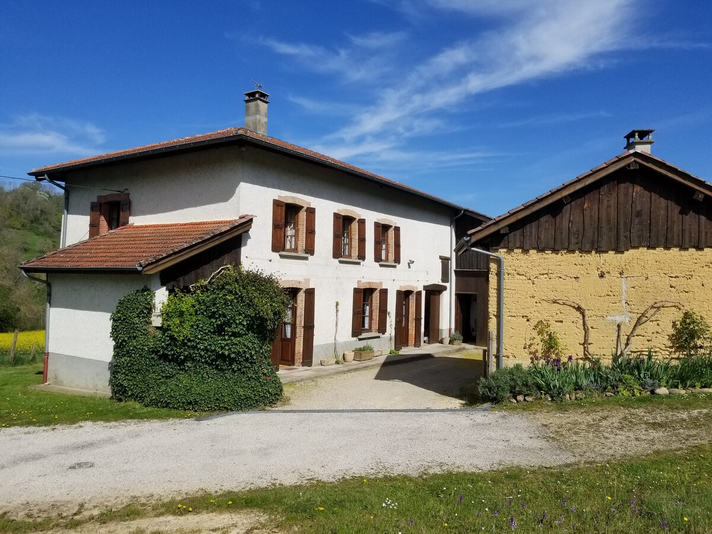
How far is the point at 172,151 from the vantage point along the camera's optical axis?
529 inches

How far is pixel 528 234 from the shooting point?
431 inches

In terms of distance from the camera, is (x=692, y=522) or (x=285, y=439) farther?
(x=285, y=439)

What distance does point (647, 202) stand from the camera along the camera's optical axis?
10570 mm

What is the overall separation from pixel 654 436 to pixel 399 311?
1266cm

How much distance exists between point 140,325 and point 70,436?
9.26ft

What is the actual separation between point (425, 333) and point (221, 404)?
1364 centimetres

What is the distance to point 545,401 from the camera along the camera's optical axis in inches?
388

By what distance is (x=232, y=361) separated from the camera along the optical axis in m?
10.6

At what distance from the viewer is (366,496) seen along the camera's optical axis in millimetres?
5680

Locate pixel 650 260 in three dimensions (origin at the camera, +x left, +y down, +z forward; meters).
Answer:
(-5.93, -0.13, 10.52)

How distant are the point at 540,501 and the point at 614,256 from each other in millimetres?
6741

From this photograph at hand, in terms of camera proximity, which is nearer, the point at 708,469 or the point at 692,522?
the point at 692,522

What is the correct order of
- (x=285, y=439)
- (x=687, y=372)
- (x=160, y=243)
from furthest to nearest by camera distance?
(x=160, y=243), (x=687, y=372), (x=285, y=439)

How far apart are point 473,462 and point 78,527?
15.2ft

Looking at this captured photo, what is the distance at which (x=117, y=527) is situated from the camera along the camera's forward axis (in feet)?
16.9

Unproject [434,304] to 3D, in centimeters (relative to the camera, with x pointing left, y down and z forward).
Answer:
(-335, 158, 2230)

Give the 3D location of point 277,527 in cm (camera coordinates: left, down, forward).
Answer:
(76, 250, 503)

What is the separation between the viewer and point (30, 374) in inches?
626

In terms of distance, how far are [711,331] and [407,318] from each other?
1163cm

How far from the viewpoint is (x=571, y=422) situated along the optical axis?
8.61 metres

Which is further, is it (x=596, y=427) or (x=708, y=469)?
(x=596, y=427)

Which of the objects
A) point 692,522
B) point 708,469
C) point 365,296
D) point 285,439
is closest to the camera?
point 692,522
